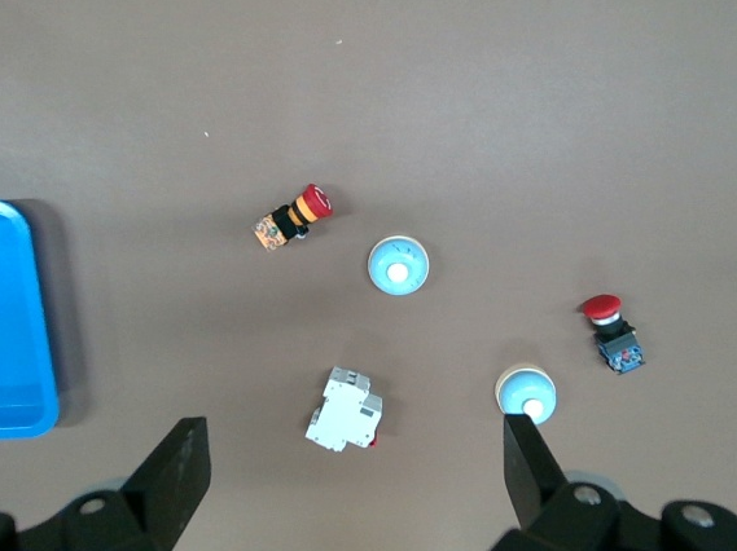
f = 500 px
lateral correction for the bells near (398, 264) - 0.023 meters to the right
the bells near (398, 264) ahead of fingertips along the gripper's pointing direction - 0.338 meters
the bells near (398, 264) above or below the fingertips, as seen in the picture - above
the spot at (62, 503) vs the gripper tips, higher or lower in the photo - lower
